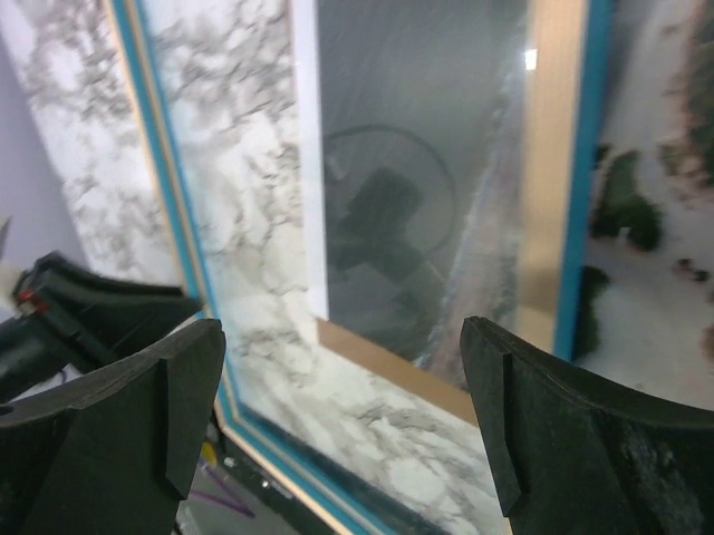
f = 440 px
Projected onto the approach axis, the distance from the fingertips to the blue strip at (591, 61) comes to 51 mm.
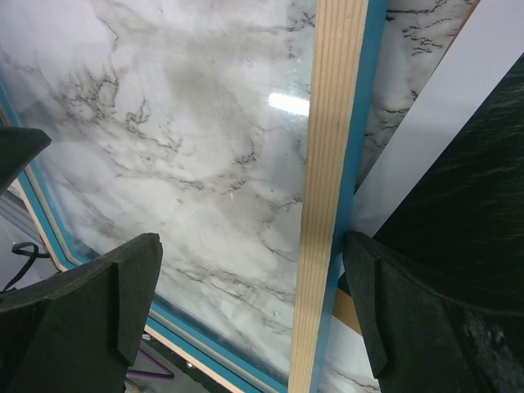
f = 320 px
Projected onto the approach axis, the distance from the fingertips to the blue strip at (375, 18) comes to 22 mm.
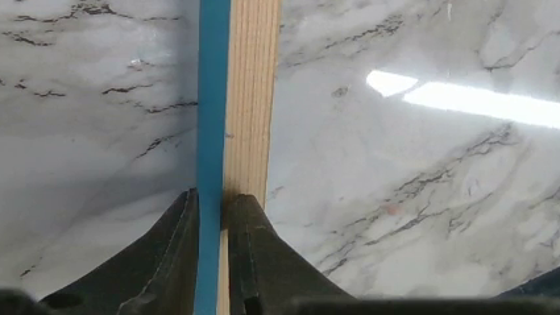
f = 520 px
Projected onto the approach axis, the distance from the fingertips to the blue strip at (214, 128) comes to 19 mm.
